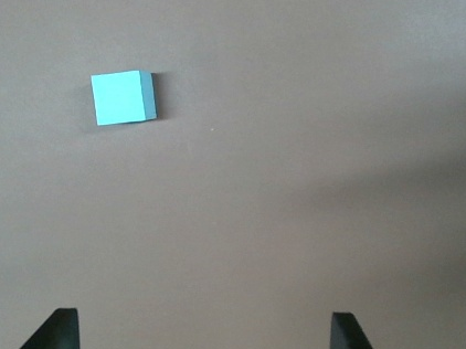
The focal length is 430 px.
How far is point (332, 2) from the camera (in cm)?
53.0
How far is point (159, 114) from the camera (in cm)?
56.6
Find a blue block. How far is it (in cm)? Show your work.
Position in the image: (123, 95)
Opposite edges: (120, 72), (126, 121)
Apparent span = sqrt((126 - 120)**2 + (121 - 72)**2) = 49 px
Physical span ~ 5.8 cm
Distance from the camera = focal length * physical span / apparent span = 430 * 5.8 / 49 = 50.9 cm
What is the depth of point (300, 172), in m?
0.568
